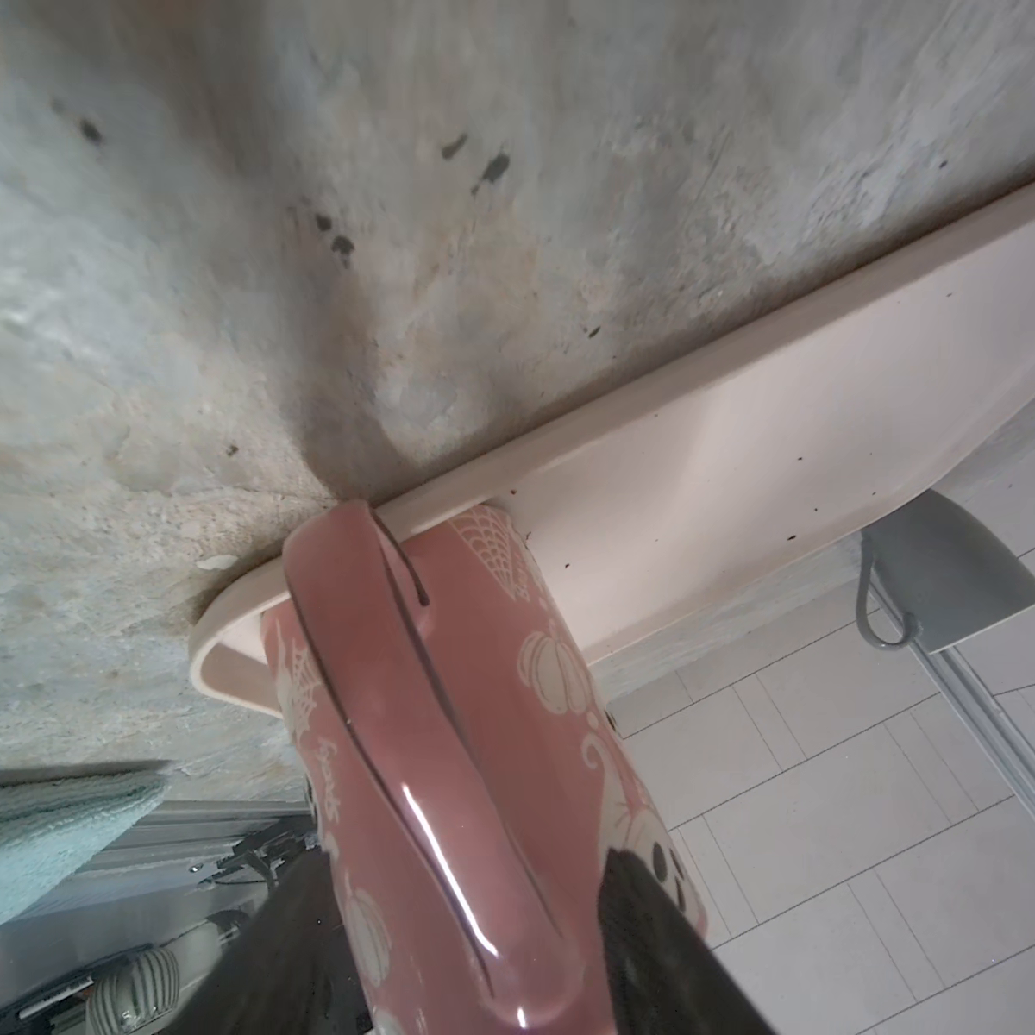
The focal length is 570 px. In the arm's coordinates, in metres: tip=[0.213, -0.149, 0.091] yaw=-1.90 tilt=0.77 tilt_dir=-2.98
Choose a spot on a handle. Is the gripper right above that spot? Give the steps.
Handle: at (412, 734)
Going straight down, the gripper lands at: (444, 836)
Offset right in the image ~ 0.001 m
Offset up in the image ~ 0.011 m
Image right, in the arm's axes = (cos(yaw), sin(yaw)) = (cos(-1.90), sin(-1.90)) = (-0.323, -0.946)
Image up, in the arm's axes = (-sin(yaw), cos(yaw)) = (0.946, -0.323)
Move = offset right * image right + offset up * image up = 0.001 * (-0.323, -0.946) + 0.011 * (0.946, -0.323) = (0.010, -0.004) m
New position = tip + move = (0.213, -0.149) + (0.010, -0.004) = (0.223, -0.153) m
Length of the move = sqrt(0.010**2 + (-0.004)**2) = 0.011 m
Lined up (within 0.02 m)? 0.011 < 0.02, so yes
